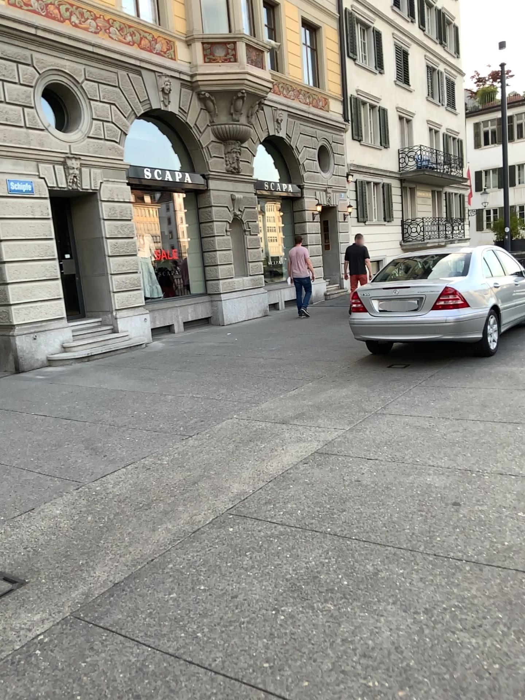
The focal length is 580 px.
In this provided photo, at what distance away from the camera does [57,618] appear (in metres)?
2.57

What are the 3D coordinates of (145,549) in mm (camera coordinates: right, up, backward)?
(-637, -1084, -3123)

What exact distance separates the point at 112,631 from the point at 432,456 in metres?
2.45

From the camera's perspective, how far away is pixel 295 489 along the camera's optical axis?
147 inches

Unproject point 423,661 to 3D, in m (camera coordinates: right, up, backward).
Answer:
(0.57, -1.11, -2.06)

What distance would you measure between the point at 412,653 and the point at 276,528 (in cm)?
122

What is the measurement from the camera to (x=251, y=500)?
3627mm

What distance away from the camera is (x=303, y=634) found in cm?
227

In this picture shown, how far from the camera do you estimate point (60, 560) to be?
3109 millimetres

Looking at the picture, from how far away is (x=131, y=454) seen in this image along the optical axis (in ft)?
15.3

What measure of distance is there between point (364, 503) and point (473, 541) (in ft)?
2.36

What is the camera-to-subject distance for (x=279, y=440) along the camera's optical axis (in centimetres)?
474

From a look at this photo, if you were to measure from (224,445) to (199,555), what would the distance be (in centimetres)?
175

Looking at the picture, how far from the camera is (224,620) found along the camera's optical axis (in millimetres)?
2412

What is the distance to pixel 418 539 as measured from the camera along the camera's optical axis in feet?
9.62

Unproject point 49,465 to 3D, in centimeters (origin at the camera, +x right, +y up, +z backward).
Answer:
(-167, -91, -452)
